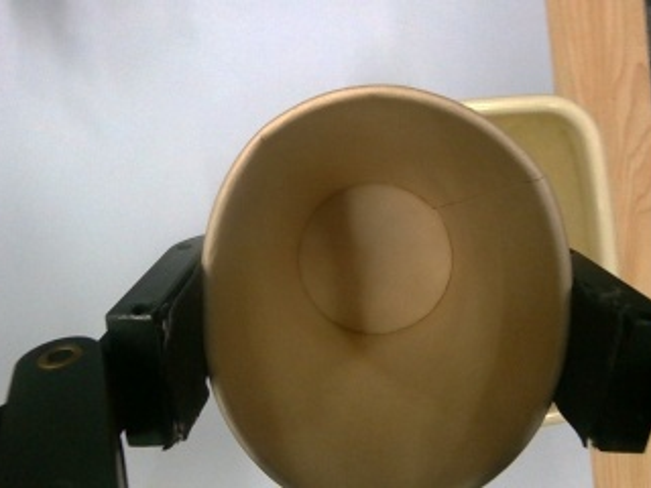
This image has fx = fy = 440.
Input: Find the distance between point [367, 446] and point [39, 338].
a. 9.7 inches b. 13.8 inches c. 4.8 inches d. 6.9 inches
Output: b
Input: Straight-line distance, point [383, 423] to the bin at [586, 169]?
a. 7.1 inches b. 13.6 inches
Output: a
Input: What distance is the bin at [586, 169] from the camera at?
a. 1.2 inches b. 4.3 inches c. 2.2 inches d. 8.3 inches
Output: d
